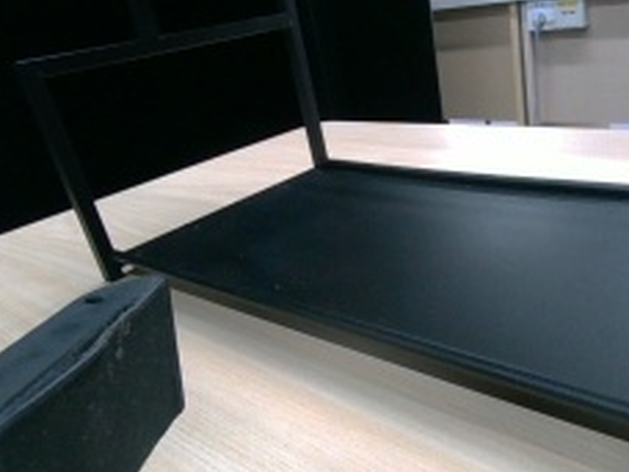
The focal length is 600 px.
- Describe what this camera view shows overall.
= A black rack with a flat shelf and a thin upright frame at one end stands on a pale wood-grain surface. A dark gripper finger pokes in at the lower left. Behind are a black backdrop and, at the upper right, a beige wall area with a socket and a cable.
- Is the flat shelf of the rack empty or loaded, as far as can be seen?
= Empty
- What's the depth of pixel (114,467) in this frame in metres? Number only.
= 0.082
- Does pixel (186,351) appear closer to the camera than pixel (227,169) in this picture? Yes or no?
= yes
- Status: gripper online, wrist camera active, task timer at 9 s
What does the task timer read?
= 9 s
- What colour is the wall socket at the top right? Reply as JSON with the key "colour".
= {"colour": "white"}
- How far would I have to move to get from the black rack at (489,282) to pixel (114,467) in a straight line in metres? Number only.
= 0.240
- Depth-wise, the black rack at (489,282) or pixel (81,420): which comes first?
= pixel (81,420)
